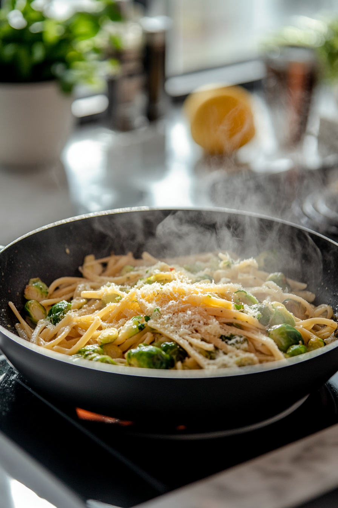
d(the spot at pixel (154, 256), the halved brussels sprout seen at (148, 357)) (centimeters): 24.6
the halved brussels sprout seen at (148, 357) distance from viewpoint (centimeters): 63.5
camera range to the spot at pixel (169, 220) (centimeters): 84.4
depth reading for the spot at pixel (168, 317) (centimeters): 67.2
